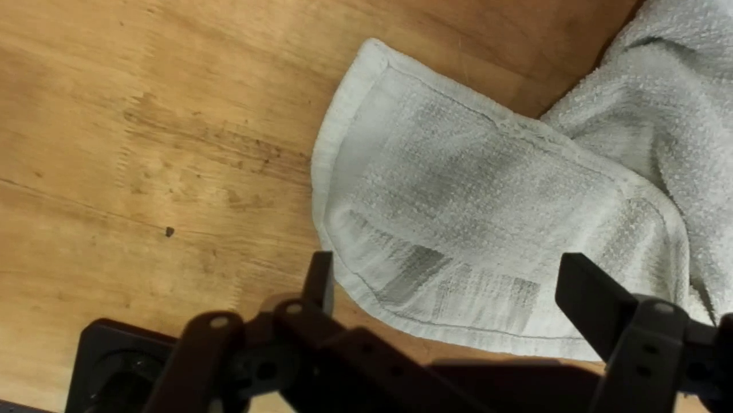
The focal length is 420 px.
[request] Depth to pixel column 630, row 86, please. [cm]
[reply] The camera is 20.9 centimeters from pixel column 630, row 86.
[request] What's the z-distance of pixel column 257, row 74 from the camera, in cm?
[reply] It's 22.5 centimeters away.
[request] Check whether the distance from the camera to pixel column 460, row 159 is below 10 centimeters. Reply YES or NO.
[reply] NO
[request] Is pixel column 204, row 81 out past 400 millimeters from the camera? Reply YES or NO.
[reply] NO
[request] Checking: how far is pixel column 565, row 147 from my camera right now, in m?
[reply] Looks like 0.221 meters.
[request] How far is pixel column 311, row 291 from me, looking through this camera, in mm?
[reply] Estimated at 127 millimeters.
